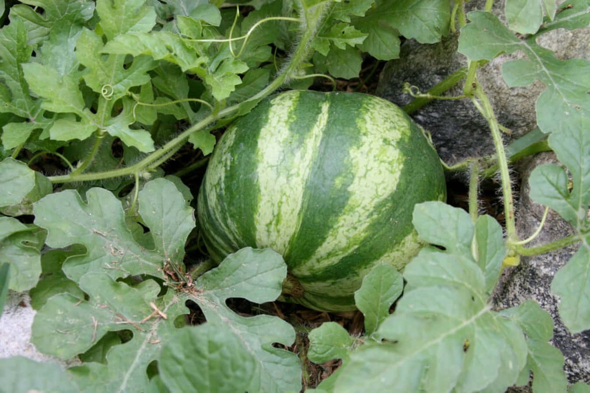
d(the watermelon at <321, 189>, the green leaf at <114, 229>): 17.5cm
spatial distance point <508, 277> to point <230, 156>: 27.5cm
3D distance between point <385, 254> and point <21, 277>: 30.2cm
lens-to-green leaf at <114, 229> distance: 66.5cm
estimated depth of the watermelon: 68.0cm
